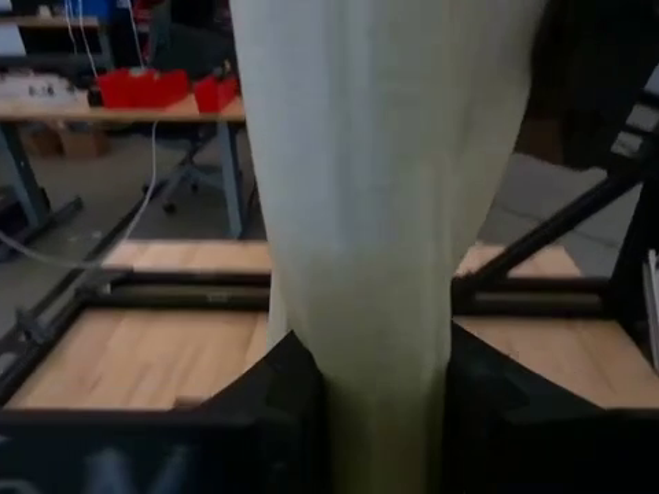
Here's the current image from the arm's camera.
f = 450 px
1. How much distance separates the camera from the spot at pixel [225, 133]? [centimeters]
223.3 cm
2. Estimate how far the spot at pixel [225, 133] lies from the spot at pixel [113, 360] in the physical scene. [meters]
1.858 m
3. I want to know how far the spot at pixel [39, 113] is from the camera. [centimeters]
191.4 cm
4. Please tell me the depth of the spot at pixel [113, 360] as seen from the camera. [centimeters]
53.1 cm
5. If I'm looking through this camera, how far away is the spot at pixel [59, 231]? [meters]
2.622 m
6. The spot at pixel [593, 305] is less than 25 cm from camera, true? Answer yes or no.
No
